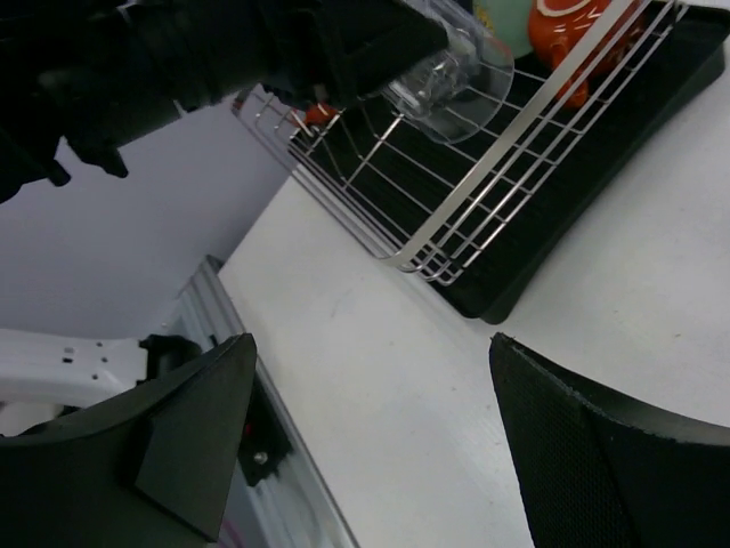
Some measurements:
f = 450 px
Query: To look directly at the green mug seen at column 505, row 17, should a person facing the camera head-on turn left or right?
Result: left
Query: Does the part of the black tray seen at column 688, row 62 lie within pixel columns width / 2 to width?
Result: yes
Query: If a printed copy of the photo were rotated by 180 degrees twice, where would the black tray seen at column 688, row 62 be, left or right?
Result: right
